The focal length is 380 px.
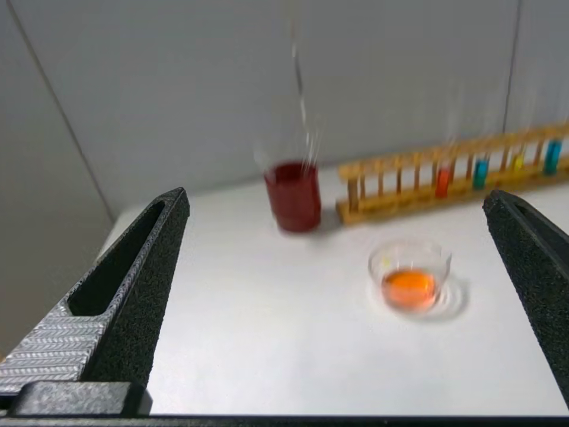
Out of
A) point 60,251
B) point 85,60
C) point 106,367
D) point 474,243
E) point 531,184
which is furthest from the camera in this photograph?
point 60,251

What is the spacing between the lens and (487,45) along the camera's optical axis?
66.2 centimetres

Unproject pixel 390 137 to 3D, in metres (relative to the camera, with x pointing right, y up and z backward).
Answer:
(0.210, 0.148, -0.740)

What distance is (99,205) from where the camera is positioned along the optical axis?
2.516 ft

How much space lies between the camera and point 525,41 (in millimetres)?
662

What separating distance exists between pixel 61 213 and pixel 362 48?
2.130ft

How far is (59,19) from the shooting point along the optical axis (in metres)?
0.596

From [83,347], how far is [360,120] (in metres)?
0.700

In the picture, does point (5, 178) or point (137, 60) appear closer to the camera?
point (137, 60)

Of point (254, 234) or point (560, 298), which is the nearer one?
point (560, 298)

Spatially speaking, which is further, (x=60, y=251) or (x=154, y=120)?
(x=60, y=251)

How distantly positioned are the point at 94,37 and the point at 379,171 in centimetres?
49.2

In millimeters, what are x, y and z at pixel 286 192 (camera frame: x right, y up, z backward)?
(4, 30, -538)

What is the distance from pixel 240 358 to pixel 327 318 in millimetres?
102

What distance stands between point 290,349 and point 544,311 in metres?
0.335

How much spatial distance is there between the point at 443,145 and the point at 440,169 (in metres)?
0.233

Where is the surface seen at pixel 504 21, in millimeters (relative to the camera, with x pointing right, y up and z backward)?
(387, 337, -643)

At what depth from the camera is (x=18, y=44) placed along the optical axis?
0.610 metres

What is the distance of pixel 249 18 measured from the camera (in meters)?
0.617

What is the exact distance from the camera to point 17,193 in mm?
741

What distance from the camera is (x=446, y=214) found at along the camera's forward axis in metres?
0.535

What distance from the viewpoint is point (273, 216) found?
61.8 cm

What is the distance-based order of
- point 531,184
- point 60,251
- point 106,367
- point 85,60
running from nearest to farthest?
point 106,367, point 531,184, point 85,60, point 60,251
